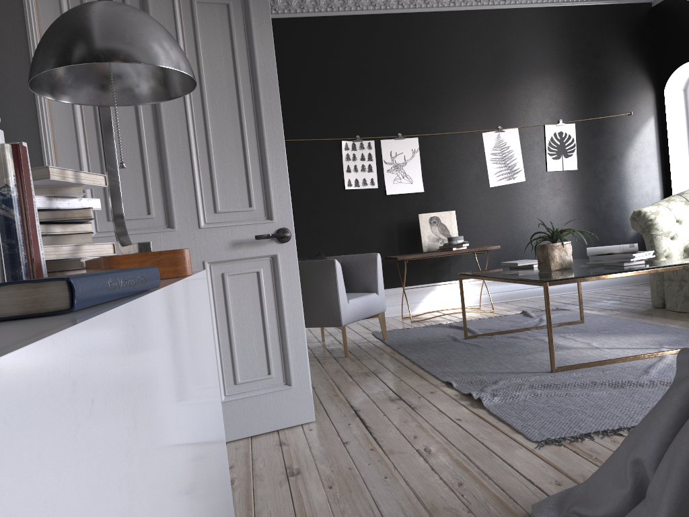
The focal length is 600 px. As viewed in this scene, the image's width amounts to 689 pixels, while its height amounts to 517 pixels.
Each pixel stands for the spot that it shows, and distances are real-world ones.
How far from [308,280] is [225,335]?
1968 mm

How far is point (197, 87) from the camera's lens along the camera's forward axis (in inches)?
114

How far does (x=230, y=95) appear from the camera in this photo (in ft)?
9.73

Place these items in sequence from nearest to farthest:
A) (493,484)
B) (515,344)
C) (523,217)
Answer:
(493,484)
(515,344)
(523,217)

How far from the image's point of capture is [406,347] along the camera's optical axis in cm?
495

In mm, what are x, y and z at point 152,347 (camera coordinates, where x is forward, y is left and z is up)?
(630, 203, -81)

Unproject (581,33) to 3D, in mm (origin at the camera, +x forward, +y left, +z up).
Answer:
(7371, -2922, 2928)

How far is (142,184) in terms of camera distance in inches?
110

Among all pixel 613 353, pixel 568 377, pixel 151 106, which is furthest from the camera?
pixel 613 353

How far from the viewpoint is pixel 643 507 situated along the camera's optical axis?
1572 mm

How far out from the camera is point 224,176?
295 centimetres

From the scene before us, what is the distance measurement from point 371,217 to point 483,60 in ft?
7.66

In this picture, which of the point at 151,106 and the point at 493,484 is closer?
the point at 493,484

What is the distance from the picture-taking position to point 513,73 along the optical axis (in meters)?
7.24

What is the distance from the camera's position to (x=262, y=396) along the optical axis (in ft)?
9.87

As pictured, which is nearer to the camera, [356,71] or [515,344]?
[515,344]

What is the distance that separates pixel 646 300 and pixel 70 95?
20.1ft

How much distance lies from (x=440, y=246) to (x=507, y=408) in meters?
3.72

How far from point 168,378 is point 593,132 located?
771 centimetres

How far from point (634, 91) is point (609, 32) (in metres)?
0.79

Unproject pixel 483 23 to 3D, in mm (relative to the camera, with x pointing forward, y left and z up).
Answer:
(7155, -1666, 2964)

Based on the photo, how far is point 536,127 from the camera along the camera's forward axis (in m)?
7.30

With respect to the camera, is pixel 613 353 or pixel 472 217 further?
pixel 472 217
